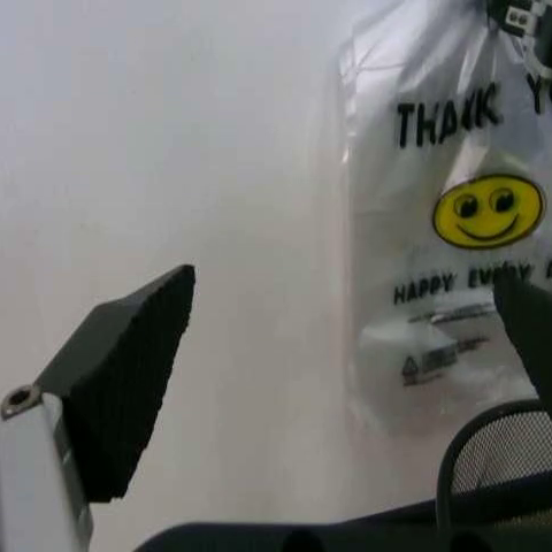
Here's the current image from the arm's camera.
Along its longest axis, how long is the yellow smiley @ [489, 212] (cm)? 11.6
